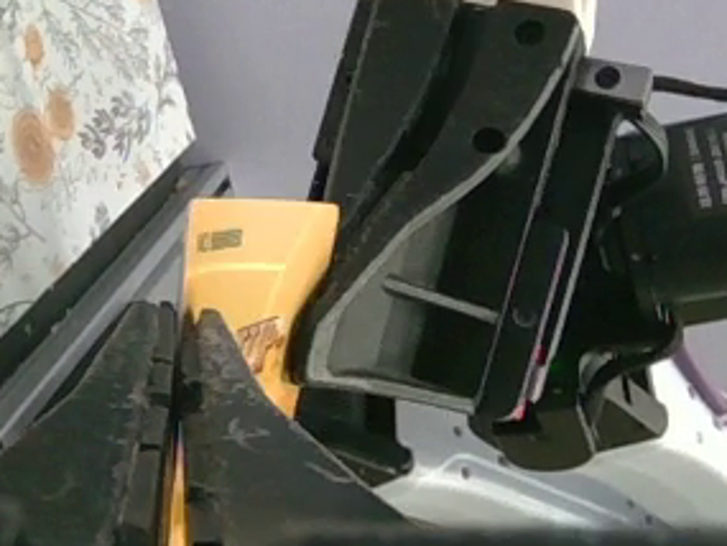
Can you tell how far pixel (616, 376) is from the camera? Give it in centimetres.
39.7 cm
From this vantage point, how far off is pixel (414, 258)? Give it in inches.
10.1 in
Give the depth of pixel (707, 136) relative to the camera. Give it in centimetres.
34.7 cm
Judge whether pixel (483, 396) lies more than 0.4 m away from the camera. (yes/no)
No
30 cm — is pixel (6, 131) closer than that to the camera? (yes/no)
No
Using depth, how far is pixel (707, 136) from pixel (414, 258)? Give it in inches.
5.2 in
